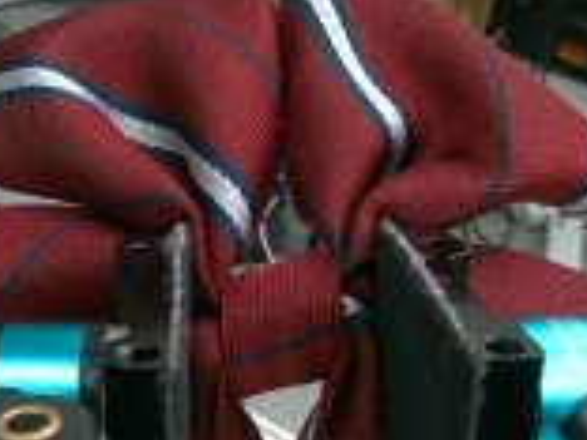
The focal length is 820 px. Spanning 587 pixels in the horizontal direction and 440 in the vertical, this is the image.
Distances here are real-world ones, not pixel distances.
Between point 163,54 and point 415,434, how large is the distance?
0.161 feet

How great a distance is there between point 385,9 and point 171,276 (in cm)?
4.0

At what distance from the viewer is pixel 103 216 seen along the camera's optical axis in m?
0.093

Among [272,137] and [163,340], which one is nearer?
[163,340]

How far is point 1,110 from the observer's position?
0.086m

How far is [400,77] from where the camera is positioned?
0.097 meters

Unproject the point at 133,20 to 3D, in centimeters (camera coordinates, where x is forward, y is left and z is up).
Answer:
(9.1, 1.8, 2.2)

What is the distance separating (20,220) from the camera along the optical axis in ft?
0.301

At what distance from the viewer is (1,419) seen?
0.211 ft

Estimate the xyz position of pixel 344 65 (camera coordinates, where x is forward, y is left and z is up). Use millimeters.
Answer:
(96, -5, 18)

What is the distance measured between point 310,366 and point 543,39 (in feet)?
8.832

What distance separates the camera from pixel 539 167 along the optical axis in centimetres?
9.2

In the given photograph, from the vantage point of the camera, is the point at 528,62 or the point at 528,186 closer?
the point at 528,186

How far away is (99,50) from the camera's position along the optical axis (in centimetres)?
9.0

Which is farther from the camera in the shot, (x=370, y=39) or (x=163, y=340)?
(x=370, y=39)

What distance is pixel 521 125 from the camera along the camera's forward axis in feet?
0.302
